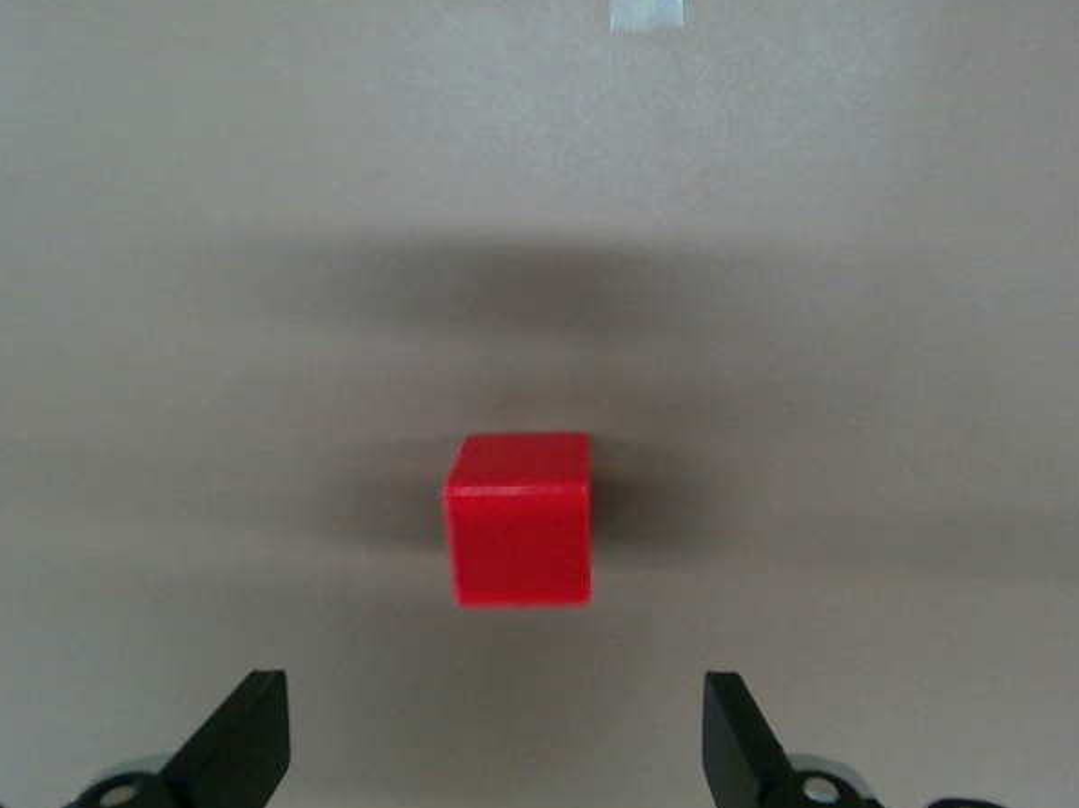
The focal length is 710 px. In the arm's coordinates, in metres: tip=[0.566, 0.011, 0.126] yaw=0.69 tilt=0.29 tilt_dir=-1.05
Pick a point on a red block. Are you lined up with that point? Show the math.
Red block: pixel (518, 487)
Where the gripper would land: (522, 522)
Error right in the picture: about -0.001 m
Error up in the picture: about 0.011 m
Picture right, in the arm's axes = (cos(yaw), sin(yaw)) = (cos(0.69), sin(0.69)) = (0.771, 0.637)
Picture up, in the arm's axes = (-sin(yaw), cos(yaw)) = (-0.637, 0.771)
Move = error right * picture right + error up * picture up = -0.001 * (0.771, 0.637) + 0.011 * (-0.637, 0.771) = (-0.008, 0.008) m
Goal = tip + move = (0.566, 0.011) + (-0.008, 0.008) = (0.558, 0.019) m
Distance to move = sqrt((-0.008)^2 + 0.008^2) = 0.011 m
Lined up (within 0.02 m)? 0.011 < 0.02, so yes
